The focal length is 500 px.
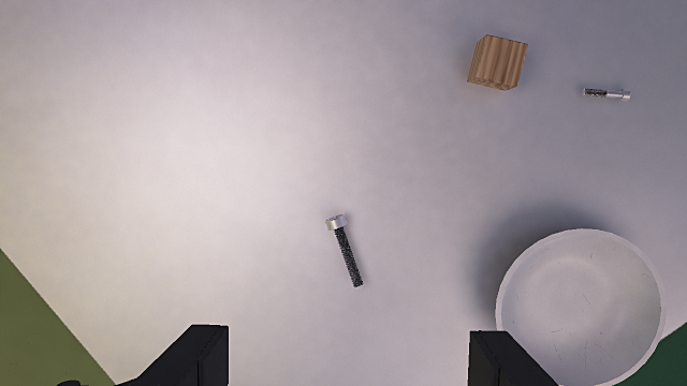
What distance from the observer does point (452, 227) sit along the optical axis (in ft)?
0.934

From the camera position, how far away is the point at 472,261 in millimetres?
286

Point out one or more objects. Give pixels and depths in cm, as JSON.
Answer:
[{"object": "bowl", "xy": [584, 307], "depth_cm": 28.3}, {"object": "cube", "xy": [497, 62], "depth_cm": 25.3}, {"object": "bolt", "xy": [345, 247], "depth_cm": 28.0}]

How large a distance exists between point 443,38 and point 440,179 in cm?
7.8

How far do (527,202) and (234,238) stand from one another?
6.62 inches

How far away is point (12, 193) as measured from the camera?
0.955ft

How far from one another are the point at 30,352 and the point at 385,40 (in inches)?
20.88

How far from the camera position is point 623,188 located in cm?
27.9

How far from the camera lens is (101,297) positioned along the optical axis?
0.970ft

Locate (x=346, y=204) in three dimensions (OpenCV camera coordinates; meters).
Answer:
(0.002, 0.006, 0.285)

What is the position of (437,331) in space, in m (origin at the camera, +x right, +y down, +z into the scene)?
(0.055, 0.081, 0.291)

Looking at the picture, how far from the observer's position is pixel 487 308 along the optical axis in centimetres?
28.9

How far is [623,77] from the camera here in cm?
27.3

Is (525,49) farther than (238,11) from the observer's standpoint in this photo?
No

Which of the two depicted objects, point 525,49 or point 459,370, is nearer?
point 525,49

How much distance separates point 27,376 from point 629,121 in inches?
23.64

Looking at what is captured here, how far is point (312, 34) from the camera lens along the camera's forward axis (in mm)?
276
